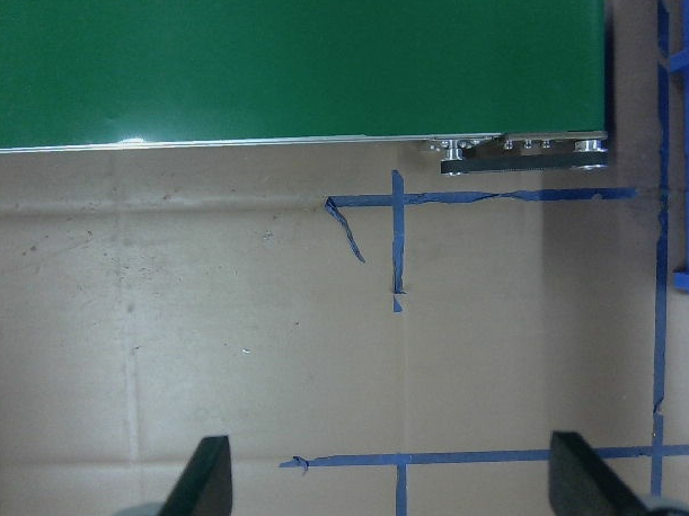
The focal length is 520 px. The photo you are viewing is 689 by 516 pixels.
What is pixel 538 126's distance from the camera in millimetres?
393

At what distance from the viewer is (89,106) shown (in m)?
0.397

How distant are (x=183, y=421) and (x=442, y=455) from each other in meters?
0.242

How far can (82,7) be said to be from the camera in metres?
0.393

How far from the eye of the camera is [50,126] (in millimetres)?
399

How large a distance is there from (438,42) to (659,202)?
252 millimetres

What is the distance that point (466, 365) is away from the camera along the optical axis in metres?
0.480

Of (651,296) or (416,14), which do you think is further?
(651,296)

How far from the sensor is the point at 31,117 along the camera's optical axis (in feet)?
1.308

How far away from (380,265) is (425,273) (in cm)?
4.1

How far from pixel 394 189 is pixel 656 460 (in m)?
0.352

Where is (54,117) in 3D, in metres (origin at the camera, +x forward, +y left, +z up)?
(0.398, 0.220, 0.107)

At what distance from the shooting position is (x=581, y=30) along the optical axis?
1.277ft

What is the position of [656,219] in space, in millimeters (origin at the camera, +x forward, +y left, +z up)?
(468, -281, 35)

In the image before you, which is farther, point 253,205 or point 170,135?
point 253,205

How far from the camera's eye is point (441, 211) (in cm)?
47.0

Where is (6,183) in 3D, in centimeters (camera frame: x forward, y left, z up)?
(47.1, 30.3, 6.7)

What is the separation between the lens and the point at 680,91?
46.0 centimetres

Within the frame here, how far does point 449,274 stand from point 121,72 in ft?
1.033

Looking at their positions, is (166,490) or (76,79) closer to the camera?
(76,79)

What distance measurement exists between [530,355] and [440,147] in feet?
0.683
